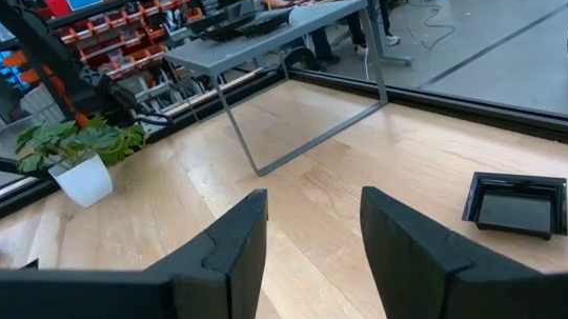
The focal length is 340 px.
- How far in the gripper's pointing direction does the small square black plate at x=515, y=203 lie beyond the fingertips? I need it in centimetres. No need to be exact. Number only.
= 14
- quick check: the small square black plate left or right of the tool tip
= right
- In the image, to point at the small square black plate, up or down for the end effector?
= down
